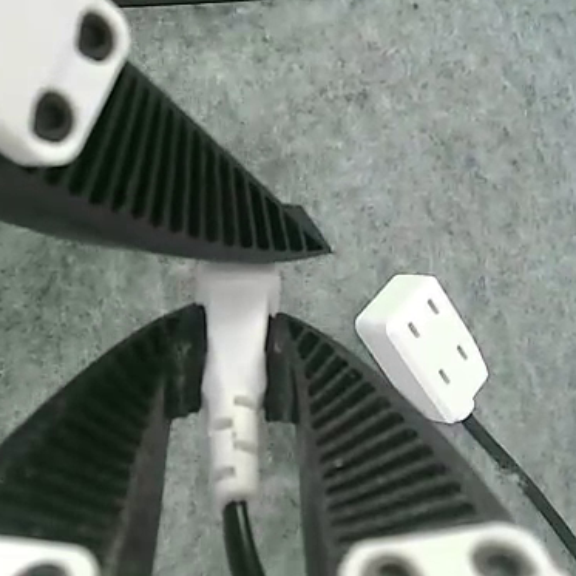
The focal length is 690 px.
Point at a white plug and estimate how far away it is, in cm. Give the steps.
Location: (414, 331)
Endpoints: (384, 287), (470, 413)
Span in pixels = √((470 − 384)² + (413 − 287)²) = 153 px
Physical span ≈ 5.4 cm
Distance = focal length × physical span / span in pixels = 690 × 5.4 / 153 = 24.4 cm
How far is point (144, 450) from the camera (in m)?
0.092
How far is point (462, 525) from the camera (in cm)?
8.1
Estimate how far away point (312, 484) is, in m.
0.089
